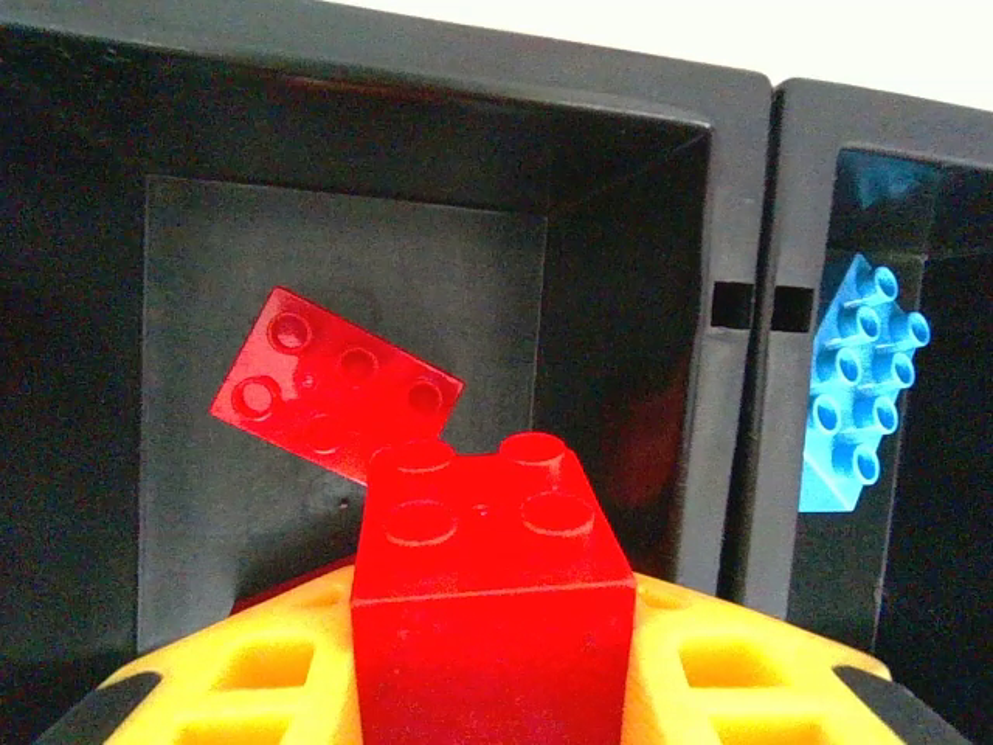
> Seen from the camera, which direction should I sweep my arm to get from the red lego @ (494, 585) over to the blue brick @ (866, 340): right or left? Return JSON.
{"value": "right"}
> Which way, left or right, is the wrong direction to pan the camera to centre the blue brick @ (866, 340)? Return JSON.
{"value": "left"}
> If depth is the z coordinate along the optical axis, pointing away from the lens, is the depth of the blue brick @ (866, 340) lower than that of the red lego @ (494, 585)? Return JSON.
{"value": "no"}
